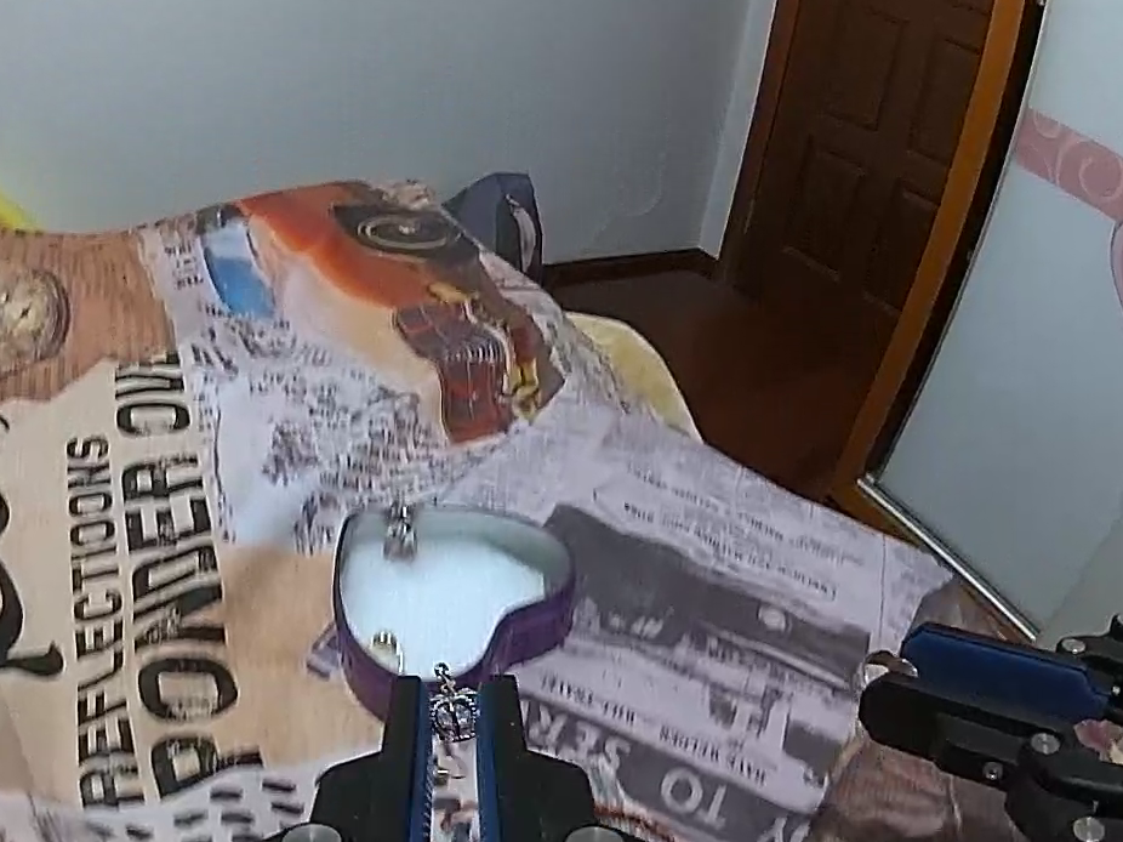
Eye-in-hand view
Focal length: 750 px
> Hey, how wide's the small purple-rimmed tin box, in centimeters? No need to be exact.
About 9 centimeters.
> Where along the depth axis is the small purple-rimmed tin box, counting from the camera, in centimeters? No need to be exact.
About 30 centimeters.
